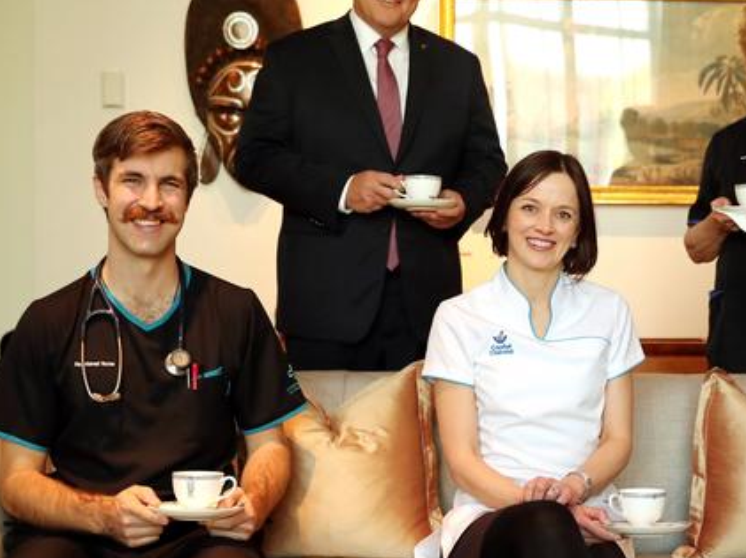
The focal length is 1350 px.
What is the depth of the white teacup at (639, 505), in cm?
247.3
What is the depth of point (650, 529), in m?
2.45
